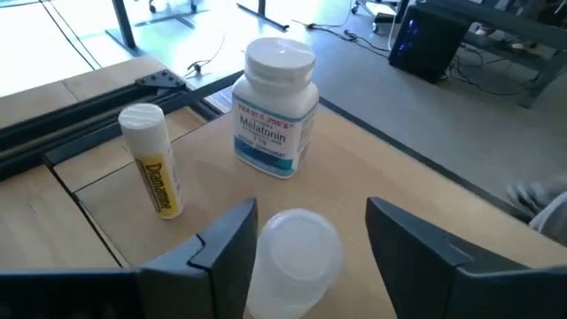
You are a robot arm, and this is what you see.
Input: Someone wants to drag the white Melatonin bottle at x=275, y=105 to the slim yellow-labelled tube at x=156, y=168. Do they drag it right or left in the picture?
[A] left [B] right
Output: A
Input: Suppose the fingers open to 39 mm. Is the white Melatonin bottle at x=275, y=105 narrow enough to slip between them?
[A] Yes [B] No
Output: B
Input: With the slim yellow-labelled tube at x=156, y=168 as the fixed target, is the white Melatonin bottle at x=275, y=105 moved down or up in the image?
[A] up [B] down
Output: B
